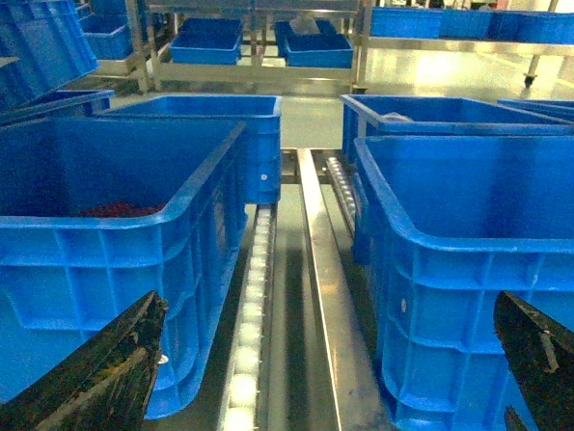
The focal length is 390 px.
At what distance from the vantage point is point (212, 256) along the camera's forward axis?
399 mm

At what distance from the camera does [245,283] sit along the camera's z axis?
0.511 metres

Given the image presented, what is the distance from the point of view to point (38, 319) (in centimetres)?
26.1

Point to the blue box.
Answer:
[95, 222]

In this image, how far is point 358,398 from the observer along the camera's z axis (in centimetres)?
31.5

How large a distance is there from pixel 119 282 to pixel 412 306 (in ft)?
0.612

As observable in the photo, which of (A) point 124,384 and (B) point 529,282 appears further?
(B) point 529,282

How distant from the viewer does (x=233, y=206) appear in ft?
1.759

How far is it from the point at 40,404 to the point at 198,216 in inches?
9.85

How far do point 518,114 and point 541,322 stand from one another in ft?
2.867

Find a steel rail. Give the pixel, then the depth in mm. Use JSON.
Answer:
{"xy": [317, 269], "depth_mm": 503}

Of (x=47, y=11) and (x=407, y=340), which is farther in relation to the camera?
(x=47, y=11)

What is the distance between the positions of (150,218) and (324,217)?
1.427 ft

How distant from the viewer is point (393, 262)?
0.871 feet

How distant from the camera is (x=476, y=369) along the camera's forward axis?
0.259 metres

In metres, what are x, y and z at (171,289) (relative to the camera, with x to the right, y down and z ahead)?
(-0.079, 0.051, 0.269)

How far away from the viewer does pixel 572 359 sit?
2.97 inches

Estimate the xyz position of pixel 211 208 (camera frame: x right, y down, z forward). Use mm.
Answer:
(-71, -6, 375)

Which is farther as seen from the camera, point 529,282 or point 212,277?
point 212,277
